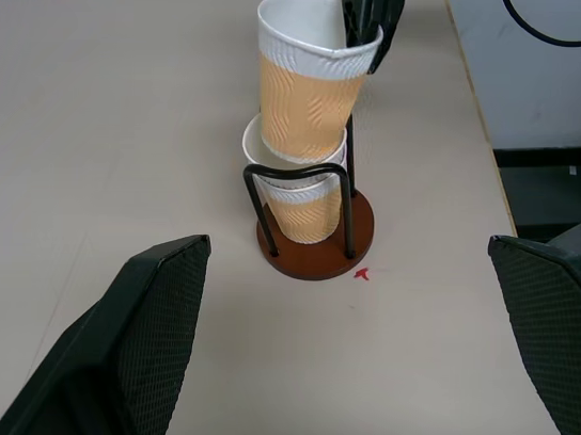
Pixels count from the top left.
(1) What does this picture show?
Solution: A gripper reaches over a pale tabletop towards a holder with a round brown base and black rails, where one paper cup sits inside and another is above it.
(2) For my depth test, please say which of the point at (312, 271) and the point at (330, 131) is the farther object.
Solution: the point at (312, 271)
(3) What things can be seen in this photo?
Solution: Paper cups, a holder with black rails and a round brown base, a small red mark, a pale tabletop, a black cable and dark gripper fingers.
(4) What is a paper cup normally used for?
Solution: Holding drinks
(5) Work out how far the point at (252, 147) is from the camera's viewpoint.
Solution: 0.299 metres
